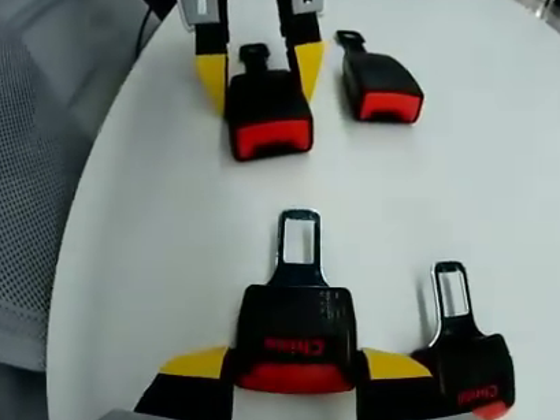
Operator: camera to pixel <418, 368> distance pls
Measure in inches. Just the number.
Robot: 3.2
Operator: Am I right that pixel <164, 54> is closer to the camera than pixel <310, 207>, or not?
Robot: no
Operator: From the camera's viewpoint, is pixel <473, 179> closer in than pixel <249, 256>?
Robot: no
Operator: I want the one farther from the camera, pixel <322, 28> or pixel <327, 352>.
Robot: pixel <322, 28>
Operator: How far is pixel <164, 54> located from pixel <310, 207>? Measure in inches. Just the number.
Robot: 9.9
